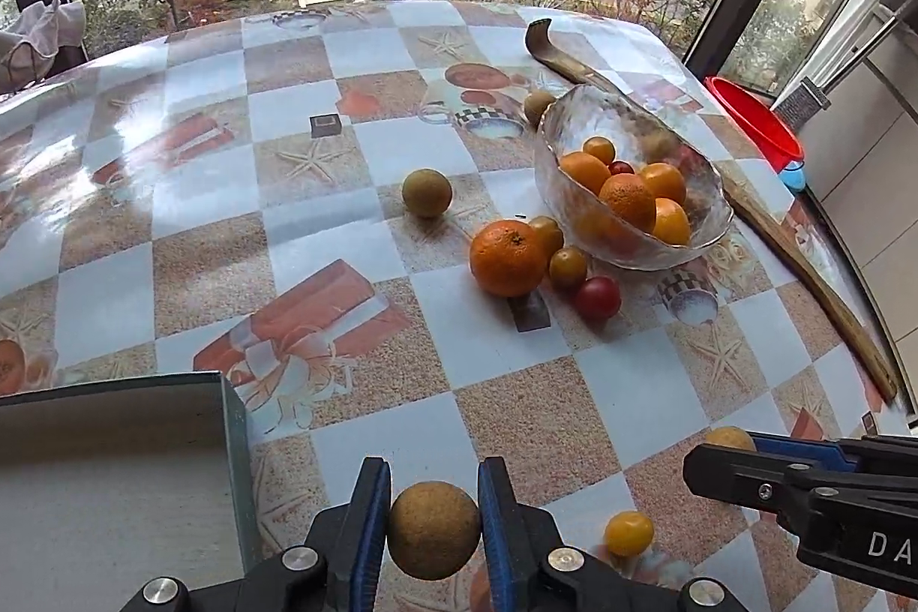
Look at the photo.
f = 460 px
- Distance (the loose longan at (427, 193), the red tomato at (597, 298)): 10.4 cm
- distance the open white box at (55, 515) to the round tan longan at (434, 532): 18.5 cm
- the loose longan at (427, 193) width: 2.8 cm
